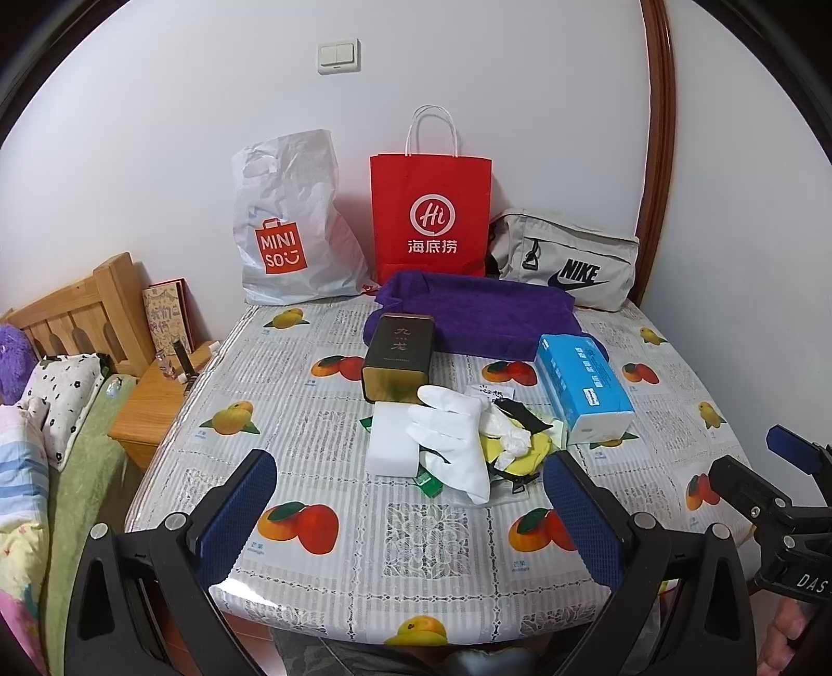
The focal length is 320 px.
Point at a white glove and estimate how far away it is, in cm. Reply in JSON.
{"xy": [446, 428], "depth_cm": 29.0}
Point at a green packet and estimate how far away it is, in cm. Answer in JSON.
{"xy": [431, 486], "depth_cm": 30.0}
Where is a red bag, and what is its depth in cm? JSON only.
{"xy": [431, 203], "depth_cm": 54.3}
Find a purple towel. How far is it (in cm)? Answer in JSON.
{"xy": [483, 317], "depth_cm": 55.6}
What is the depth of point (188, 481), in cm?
28.5
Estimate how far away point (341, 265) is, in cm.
55.8
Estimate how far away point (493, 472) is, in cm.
28.5
